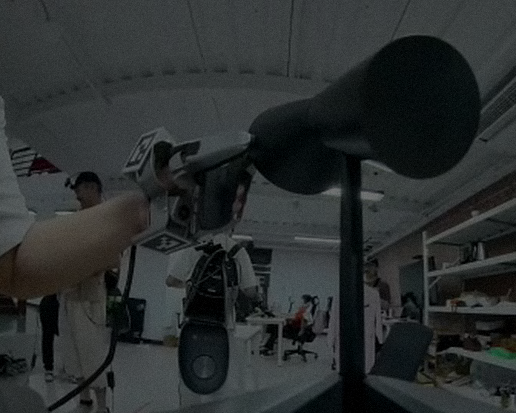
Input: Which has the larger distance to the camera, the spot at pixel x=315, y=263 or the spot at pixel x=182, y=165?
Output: The spot at pixel x=315, y=263
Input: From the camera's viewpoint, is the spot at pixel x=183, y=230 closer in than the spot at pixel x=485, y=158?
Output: Yes
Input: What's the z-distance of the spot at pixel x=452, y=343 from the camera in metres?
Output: Roughly 1.54 metres
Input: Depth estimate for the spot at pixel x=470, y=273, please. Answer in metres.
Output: Roughly 1.73 metres
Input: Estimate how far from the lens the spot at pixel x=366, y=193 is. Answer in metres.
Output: Roughly 2.76 metres
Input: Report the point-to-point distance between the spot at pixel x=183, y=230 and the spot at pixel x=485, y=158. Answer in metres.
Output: Roughly 3.22 metres
